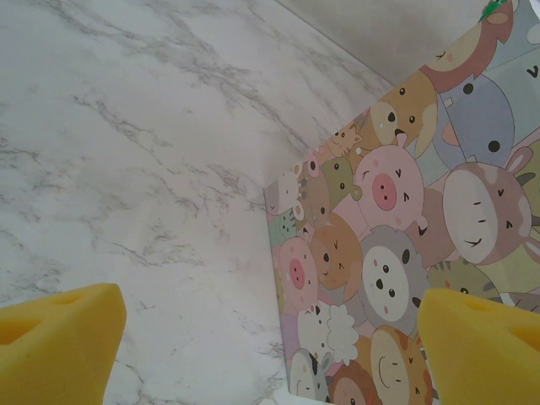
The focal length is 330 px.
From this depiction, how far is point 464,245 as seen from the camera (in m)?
0.182

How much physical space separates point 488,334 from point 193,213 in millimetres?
285

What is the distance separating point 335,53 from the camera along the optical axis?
54.5 centimetres

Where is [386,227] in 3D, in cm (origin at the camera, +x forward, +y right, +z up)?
(22.9, 8.2, -1.8)

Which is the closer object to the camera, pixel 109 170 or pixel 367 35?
pixel 109 170

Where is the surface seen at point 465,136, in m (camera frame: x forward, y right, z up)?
(0.184, 0.111, 0.037)

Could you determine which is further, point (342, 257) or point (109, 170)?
point (109, 170)

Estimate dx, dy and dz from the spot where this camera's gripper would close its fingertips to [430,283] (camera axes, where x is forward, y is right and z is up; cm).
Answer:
(10.4, 9.8, -2.0)

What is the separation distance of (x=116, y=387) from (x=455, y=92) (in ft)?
1.007

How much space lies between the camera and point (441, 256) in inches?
7.63

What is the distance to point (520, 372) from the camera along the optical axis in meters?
0.059

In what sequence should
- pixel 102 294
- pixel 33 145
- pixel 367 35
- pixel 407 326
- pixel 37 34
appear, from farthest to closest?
pixel 367 35, pixel 37 34, pixel 33 145, pixel 407 326, pixel 102 294

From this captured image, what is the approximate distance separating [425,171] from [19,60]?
0.351 m

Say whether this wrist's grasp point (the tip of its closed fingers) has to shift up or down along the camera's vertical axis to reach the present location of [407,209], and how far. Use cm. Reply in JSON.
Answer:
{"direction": "up", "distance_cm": 2.5}

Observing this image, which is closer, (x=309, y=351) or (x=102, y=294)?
(x=102, y=294)

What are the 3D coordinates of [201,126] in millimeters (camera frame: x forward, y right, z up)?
(364, -74, 83)

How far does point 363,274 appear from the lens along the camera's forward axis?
24.6cm

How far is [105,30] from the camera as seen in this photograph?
346 millimetres

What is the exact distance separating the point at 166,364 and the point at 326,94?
0.410m

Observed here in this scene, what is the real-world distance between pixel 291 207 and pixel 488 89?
192mm

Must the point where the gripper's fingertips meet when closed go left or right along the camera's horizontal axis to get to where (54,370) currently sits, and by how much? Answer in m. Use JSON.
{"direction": "left", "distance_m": 0.045}

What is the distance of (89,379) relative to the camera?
0.079 meters

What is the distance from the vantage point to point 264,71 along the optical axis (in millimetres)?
446

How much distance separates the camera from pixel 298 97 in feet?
1.513

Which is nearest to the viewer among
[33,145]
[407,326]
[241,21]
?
[407,326]

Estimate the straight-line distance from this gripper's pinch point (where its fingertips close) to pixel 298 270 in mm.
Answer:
223

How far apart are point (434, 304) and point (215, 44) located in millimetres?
419
